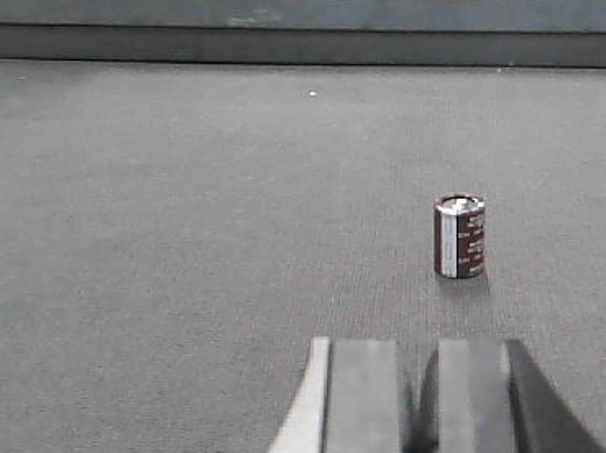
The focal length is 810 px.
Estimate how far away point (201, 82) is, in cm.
83.7
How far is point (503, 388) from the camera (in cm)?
9.9
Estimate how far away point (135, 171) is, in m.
0.621
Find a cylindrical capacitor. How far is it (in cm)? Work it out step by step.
Position in the image: (459, 212)
Opposite edges: (459, 194), (459, 278)
Size in the image = 278 − 194 = 84 px
True size ≈ 4.8 cm
Depth = focal length × true size ÷ size in the image = 810 × 4.8 ÷ 84 = 46.3 cm
